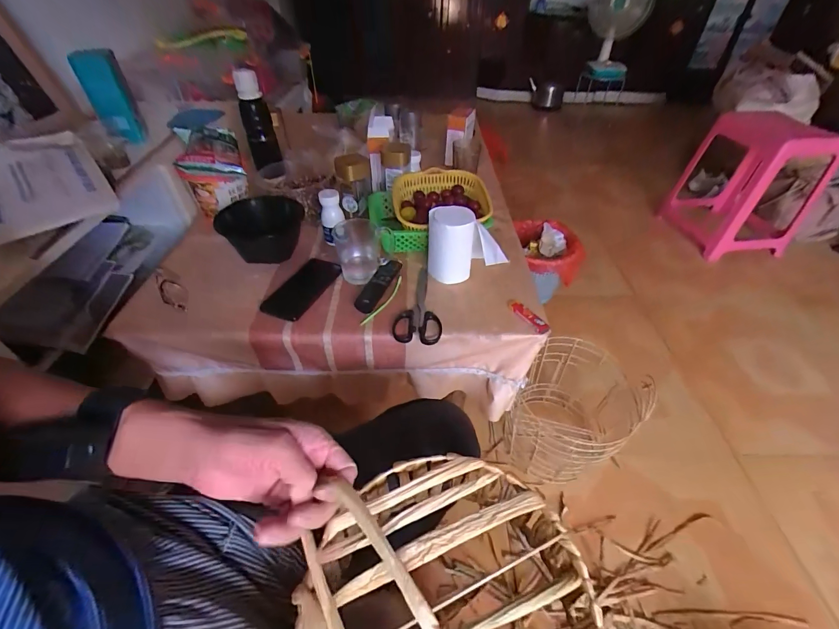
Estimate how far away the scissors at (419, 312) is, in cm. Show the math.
Edges: (427, 269), (392, 335)
Real size across the view ~ 13.4 cm
Size in pixels = sqrt((427 - 392)**2 + (335 - 269)**2) = 75 px
Focal length ~ 370 px
Depth = focal length * real size / size in pixels = 370 * 13.4 / 75 = 66.1 cm
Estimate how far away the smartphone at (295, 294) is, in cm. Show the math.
Edges: (272, 316), (328, 261)
Real size across the view ~ 14.6 cm
Size in pixels = sqrt((328 - 272)**2 + (316 - 261)**2) = 78 px
Depth = focal length * real size / size in pixels = 370 * 14.6 / 78 = 69.3 cm
